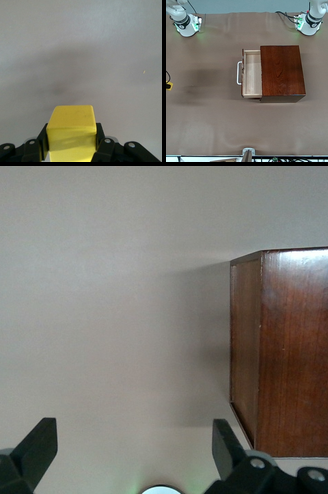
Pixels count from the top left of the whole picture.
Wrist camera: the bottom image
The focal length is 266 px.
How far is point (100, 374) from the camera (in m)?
0.666
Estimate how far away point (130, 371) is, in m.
0.660
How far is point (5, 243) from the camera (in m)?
0.622
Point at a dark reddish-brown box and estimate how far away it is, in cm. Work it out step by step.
Position in the image: (306, 351)
Endpoints: (298, 249), (298, 455)
Size in pixels = 455 - 249 = 206 px
Physical size ≈ 33.5 cm
Distance = focal length * physical size / size in pixels = 266 * 33.5 / 206 = 43.3 cm
